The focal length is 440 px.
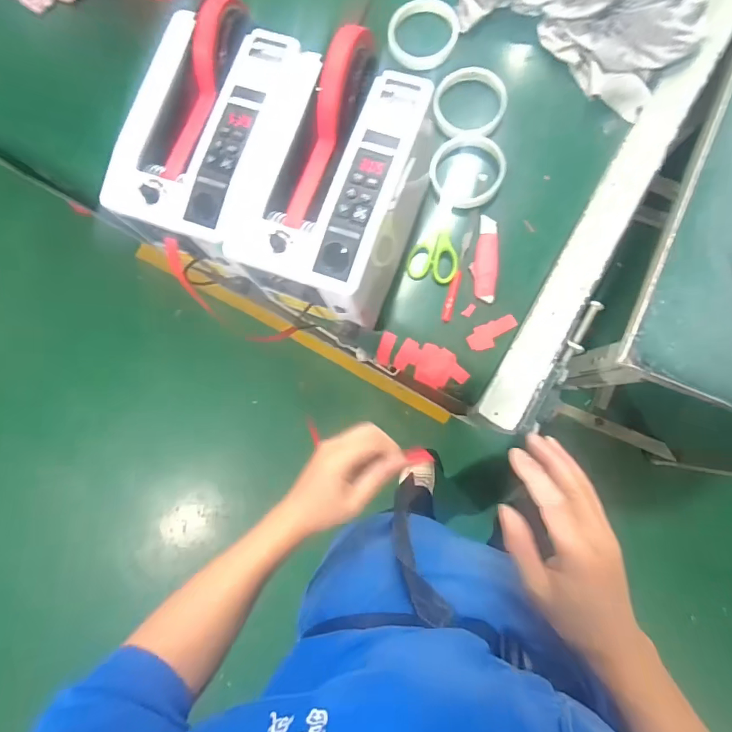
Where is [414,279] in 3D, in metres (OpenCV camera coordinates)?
(0.057, -0.102, 0.517)

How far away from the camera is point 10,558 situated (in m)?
1.54

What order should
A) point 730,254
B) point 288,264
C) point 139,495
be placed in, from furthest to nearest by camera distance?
1. point 139,495
2. point 730,254
3. point 288,264

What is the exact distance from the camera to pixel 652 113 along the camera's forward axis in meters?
0.51

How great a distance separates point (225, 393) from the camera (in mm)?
1423

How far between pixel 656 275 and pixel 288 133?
42.5 cm

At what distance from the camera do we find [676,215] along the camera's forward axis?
509 mm

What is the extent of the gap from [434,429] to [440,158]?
794mm

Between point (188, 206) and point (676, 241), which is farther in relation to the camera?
point (676, 241)

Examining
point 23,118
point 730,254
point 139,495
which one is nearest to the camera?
point 730,254

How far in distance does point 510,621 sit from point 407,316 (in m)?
0.32

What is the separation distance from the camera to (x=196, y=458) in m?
1.40

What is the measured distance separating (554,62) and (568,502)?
1.725 feet

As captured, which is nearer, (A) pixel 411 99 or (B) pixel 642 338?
(A) pixel 411 99

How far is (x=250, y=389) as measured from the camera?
1.43 meters

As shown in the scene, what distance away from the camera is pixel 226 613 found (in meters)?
0.34

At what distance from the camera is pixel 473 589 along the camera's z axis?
376 mm

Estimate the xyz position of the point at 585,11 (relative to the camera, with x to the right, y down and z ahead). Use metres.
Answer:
(0.248, -0.400, 0.495)

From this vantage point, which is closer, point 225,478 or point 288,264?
point 288,264

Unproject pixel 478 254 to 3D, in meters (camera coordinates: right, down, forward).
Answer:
(0.131, -0.130, 0.510)

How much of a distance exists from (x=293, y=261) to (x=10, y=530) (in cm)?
179.3

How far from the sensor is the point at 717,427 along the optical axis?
1047mm

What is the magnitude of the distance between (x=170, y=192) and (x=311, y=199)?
132mm
